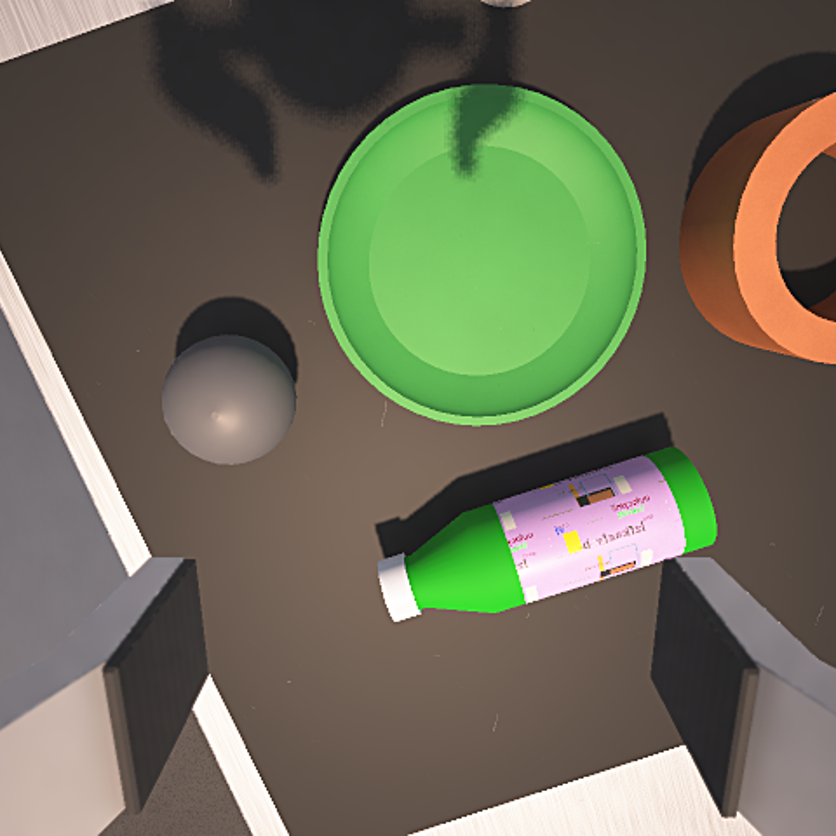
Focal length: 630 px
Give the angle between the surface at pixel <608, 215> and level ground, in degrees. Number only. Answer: 27
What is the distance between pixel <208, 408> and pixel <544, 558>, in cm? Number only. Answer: 15.8
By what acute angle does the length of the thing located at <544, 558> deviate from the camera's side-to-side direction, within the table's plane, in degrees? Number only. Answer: 17
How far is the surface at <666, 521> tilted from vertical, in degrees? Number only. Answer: 80
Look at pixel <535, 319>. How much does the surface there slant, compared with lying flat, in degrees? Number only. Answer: 0
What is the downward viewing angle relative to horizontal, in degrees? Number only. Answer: 75
